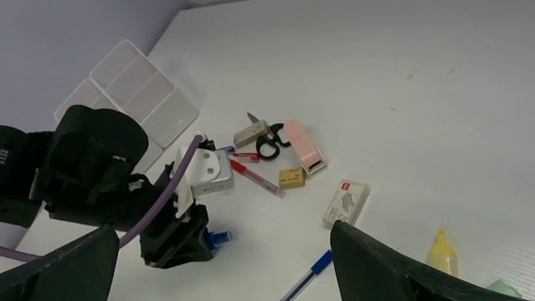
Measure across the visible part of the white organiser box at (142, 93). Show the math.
Physical size: about 19.5 cm
Endpoints: (105, 58), (181, 130)
Size in the image = sqrt((181 - 105)^2 + (130 - 58)^2) = 105 px
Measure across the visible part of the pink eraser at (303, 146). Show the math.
Physical size: about 7.0 cm
Endpoints: (289, 121), (317, 170)
Size in the image = sqrt((317 - 289)^2 + (170 - 121)^2) = 56 px
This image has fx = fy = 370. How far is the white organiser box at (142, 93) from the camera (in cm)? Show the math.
Depth = focal length * physical size / size in the image = 370 * 19.5 / 105 = 68.7 cm
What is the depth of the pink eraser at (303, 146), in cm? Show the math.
Depth = focal length * physical size / size in the image = 370 * 7.0 / 56 = 46.2 cm
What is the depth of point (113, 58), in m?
0.678
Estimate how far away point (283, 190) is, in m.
0.476
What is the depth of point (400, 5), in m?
0.524
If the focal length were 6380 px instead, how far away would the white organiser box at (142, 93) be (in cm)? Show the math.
Depth = focal length * physical size / size in the image = 6380 * 19.5 / 105 = 1184.9 cm
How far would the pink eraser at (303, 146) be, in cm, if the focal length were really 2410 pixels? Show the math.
Depth = focal length * physical size / size in the image = 2410 * 7.0 / 56 = 301.2 cm
